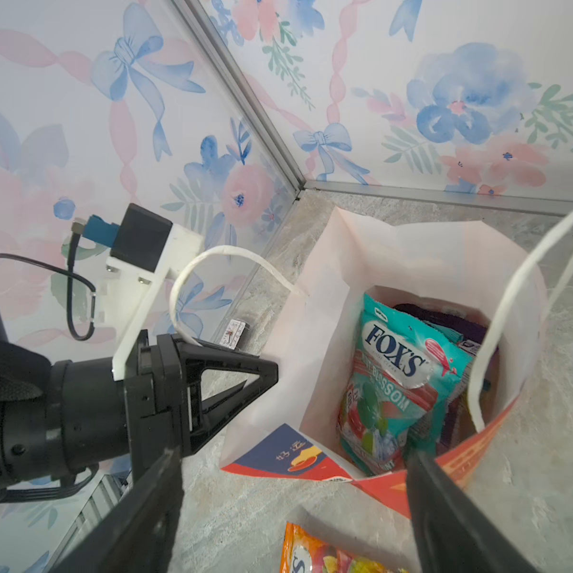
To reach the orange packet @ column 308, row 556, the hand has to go right.
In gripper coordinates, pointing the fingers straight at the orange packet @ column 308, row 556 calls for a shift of 1in to the right and 13in down.
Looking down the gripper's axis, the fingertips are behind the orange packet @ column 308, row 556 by 5in.
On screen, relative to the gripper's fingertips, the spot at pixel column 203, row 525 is lower.
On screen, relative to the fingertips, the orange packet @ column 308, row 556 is lower.
